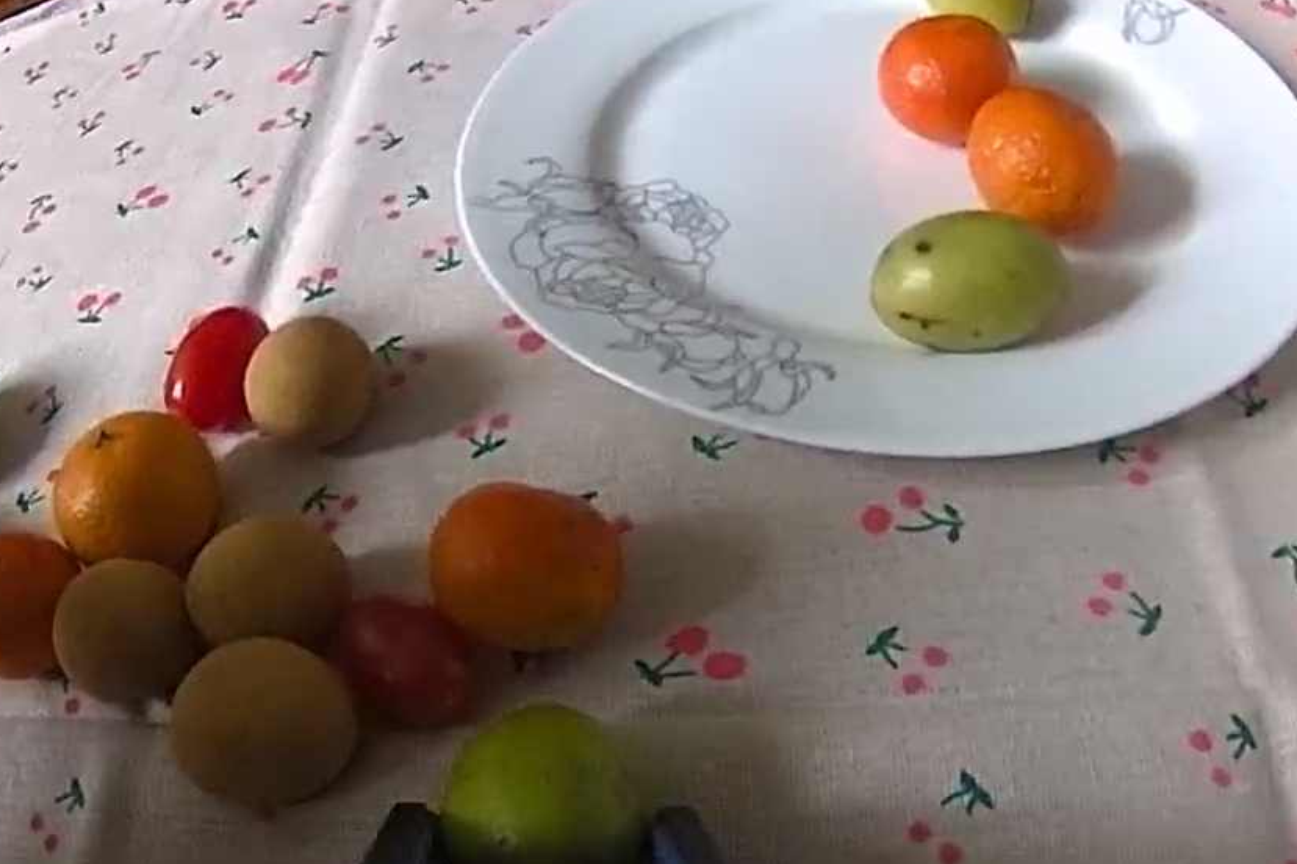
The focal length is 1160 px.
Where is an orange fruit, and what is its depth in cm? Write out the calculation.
Position in the image: (521, 562)
Edge pixels: (429, 549), (620, 588)
Apparent size = √((620 − 429)² + (588 − 549)²) = 195 px
Real size ≈ 3.1 cm
Depth = focal length × real size ÷ apparent size = 1160 × 3.1 ÷ 195 = 18.4 cm
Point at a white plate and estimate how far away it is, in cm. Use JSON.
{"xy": [687, 174], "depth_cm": 26.0}
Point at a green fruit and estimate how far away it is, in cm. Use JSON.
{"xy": [956, 280], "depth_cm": 19.6}
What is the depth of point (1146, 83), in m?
0.248
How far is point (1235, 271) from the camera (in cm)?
20.3
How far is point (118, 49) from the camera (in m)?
0.380
